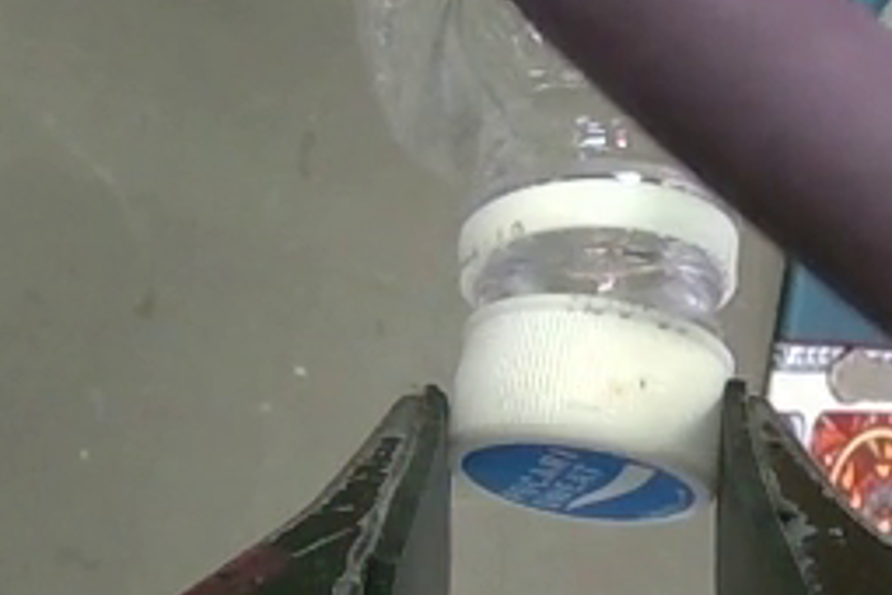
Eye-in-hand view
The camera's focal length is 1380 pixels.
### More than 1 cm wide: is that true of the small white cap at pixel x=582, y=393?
yes

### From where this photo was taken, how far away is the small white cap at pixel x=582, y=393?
13.0 cm

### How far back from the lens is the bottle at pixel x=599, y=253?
13.8 cm

